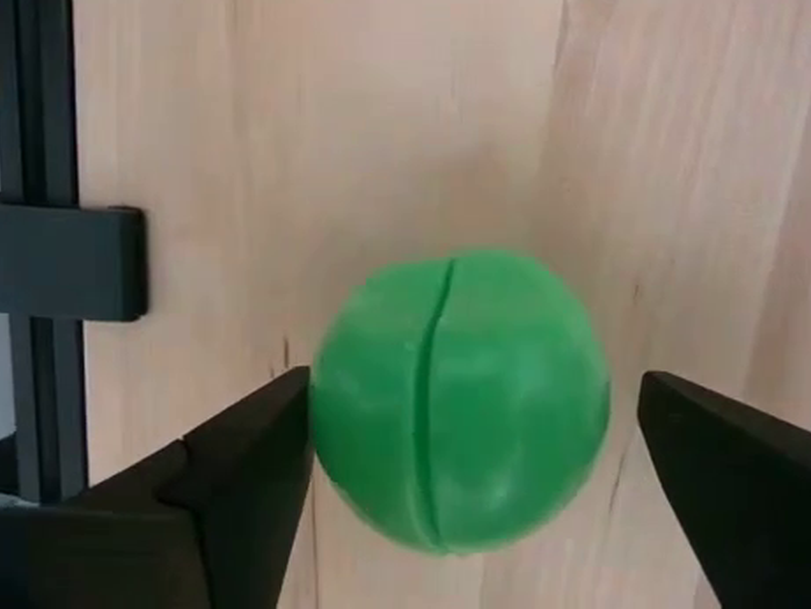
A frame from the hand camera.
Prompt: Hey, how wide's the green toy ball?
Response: 4.7cm.

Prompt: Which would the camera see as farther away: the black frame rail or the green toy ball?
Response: The black frame rail.

